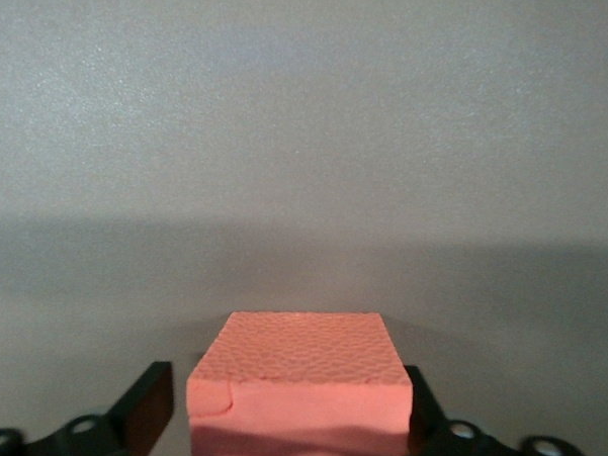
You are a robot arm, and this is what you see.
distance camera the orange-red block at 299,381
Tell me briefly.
Depth: 3.9 in.
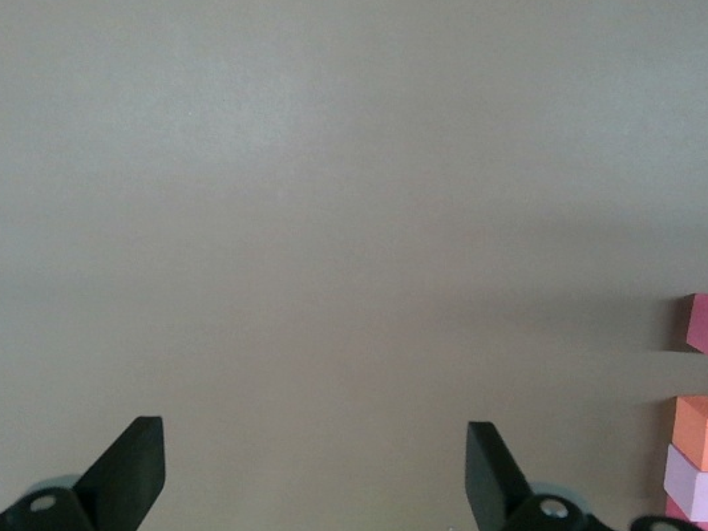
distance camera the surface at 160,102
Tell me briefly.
Depth: 23.0 in.
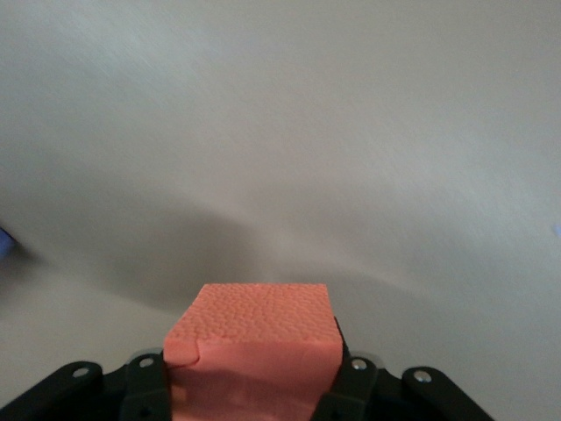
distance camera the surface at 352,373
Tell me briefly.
Depth: 4.3 in.
